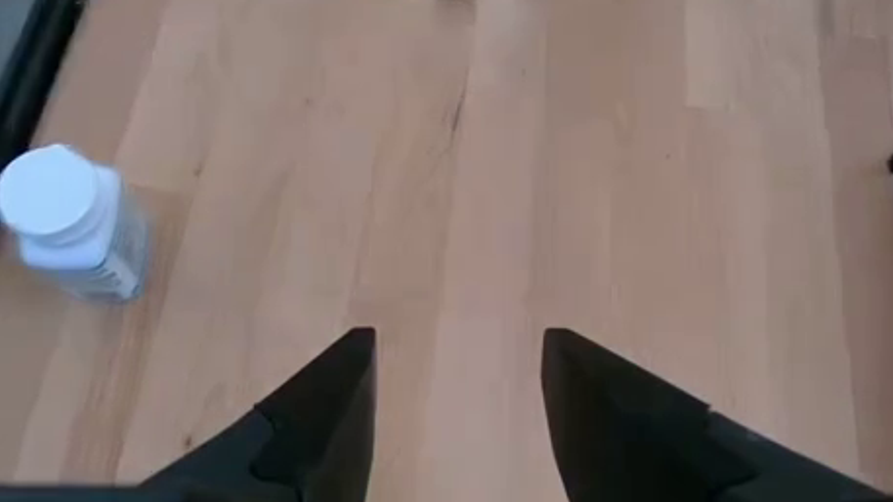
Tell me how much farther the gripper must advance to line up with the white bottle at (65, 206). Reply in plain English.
Estimated 0.153 m.
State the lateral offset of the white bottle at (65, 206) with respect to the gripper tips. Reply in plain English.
About 0.146 m left, I think.
